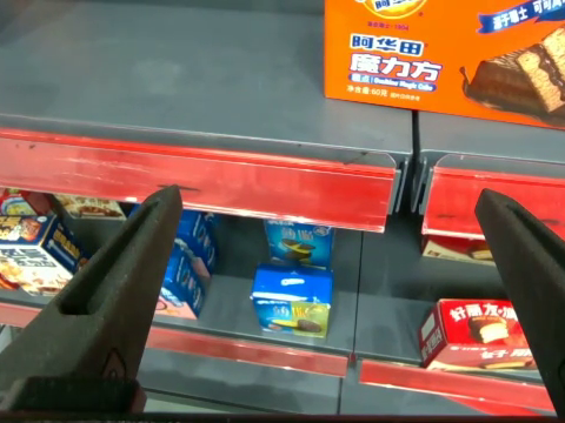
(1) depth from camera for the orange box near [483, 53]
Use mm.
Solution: Somewhere near 192 millimetres.
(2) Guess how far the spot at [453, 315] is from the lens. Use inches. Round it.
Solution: Estimated at 18 inches.
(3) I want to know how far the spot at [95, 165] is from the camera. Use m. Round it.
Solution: Somewhere near 0.25 metres.
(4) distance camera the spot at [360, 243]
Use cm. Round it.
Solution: Maybe 63 centimetres.
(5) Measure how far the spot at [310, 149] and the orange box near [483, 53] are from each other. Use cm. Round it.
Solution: Close to 10 centimetres.
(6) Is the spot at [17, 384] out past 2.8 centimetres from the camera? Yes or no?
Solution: Yes
